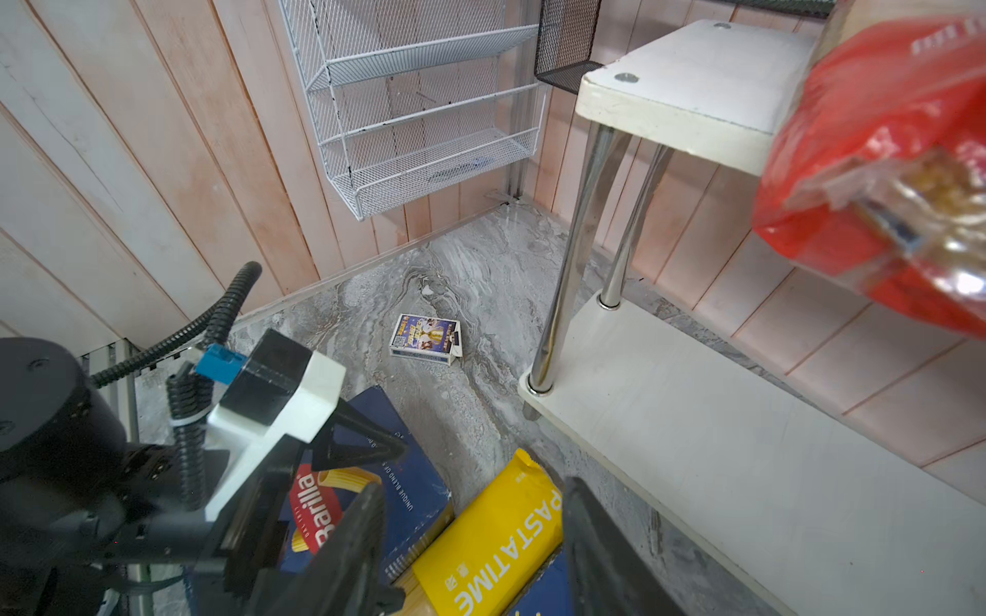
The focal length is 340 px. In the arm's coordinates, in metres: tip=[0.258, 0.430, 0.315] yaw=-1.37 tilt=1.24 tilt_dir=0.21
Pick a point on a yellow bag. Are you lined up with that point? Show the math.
Yellow bag: at (477, 565)
Going straight down, the gripper lands at: (466, 610)
Gap right in the picture ≈ 0.009 m
Gap up in the picture ≈ 0.026 m
Picture right, in the arm's axes = (cos(yaw), sin(yaw)) = (cos(-1.37), sin(-1.37)) = (0.199, -0.980)
Picture up, in the arm's axes = (-sin(yaw), cos(yaw)) = (0.980, 0.199)
Move = gap right × picture right + gap up × picture up = 0.009 × (0.199, -0.980) + 0.026 × (0.980, 0.199) = (0.027, -0.004) m
New position = tip + move = (0.258, 0.430) + (0.027, -0.004) = (0.285, 0.426) m
Distance to move = √(0.027² + (-0.004)²) = 0.027 m
Lined up (within 0.02 m)? 0.027 ≥ 0.02, so no
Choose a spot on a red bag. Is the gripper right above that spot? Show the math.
Red bag: at (871, 197)
Going straight down, the gripper lands at: (466, 610)
Gap right in the picture ≈ 0.083 m
Gap up in the picture ≈ 0.033 m
Picture right, in the arm's axes = (cos(yaw), sin(yaw)) = (cos(-1.37), sin(-1.37)) = (0.199, -0.980)
Picture up, in the arm's axes = (-sin(yaw), cos(yaw)) = (0.980, 0.199)
Move = gap right × picture right + gap up × picture up = 0.083 × (0.199, -0.980) + 0.033 × (0.980, 0.199) = (0.049, -0.075) m
New position = tip + move = (0.258, 0.430) + (0.049, -0.075) = (0.307, 0.355) m
Distance to move = √(0.049² + (-0.075)²) = 0.090 m
Lined up (within 0.02 m)? 0.090 ≥ 0.02, so no
